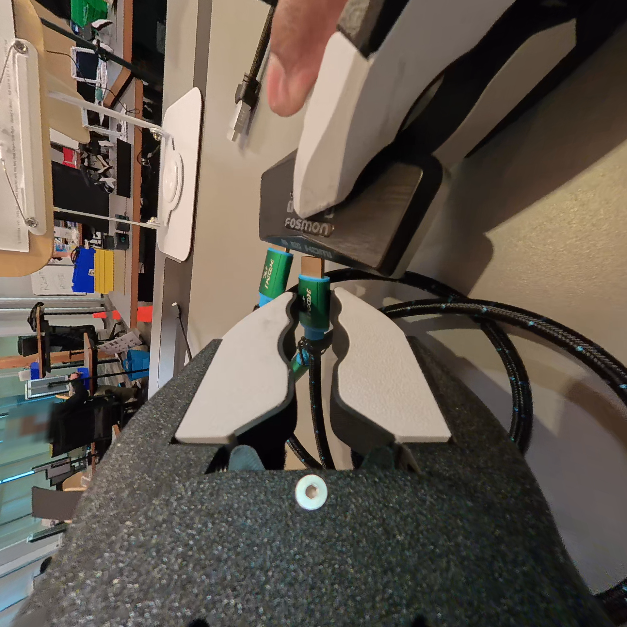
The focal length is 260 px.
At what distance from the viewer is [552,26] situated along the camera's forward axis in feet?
0.242

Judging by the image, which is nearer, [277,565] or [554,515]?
[277,565]

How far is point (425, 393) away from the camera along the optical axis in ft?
0.242

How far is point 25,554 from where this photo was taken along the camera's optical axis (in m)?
4.754

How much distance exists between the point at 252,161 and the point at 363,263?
0.743 feet

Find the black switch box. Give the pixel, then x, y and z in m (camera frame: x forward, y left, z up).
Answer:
(356,220), at (0.095, -0.016, 0.034)

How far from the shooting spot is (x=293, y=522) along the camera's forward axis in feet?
0.150

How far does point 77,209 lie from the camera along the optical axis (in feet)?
6.650

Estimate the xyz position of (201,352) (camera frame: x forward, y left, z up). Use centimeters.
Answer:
(8.8, 3.7, -1.3)

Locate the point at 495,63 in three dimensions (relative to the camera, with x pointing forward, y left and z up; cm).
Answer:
(7.9, -5.4, 7.5)

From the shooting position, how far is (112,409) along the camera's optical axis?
3.316 metres

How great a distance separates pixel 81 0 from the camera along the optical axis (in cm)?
131.2

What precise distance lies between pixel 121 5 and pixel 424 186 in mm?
1872

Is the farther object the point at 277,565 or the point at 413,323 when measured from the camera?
the point at 413,323

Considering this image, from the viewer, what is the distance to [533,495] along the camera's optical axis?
0.053 metres

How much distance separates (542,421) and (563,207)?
8.8 cm

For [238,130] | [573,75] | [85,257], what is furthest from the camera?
[85,257]

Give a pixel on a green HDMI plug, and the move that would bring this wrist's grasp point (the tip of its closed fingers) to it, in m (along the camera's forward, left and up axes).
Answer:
(313,305), offset (-0.017, -0.001, -0.006)

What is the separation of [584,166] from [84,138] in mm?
1834
